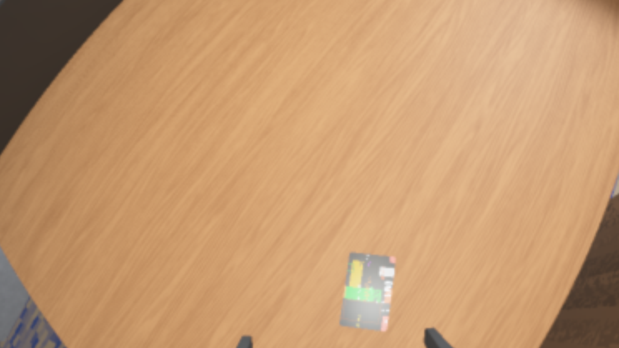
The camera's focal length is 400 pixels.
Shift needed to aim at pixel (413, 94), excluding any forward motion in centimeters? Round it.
Right 13 centimeters, up 15 centimeters.
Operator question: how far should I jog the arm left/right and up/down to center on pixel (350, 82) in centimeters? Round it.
Right 5 centimeters, up 16 centimeters.
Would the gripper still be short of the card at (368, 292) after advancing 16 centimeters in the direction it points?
Yes.
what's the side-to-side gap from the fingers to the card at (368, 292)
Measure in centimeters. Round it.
Right 6 centimeters.
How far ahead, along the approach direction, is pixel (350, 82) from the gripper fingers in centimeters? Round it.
38 centimeters.
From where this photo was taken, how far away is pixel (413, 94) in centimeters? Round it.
51 centimeters.
